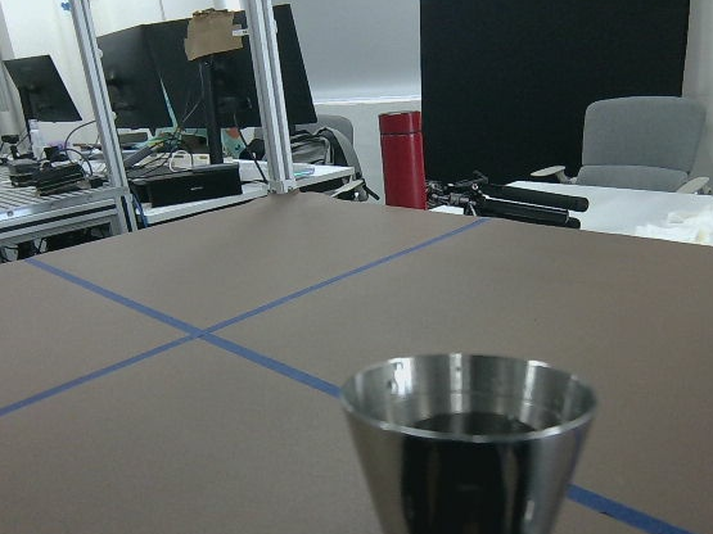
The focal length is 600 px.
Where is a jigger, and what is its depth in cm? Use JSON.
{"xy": [469, 439], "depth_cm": 15.4}
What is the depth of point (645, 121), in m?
2.125
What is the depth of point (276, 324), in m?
0.473
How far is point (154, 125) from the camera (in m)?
2.005
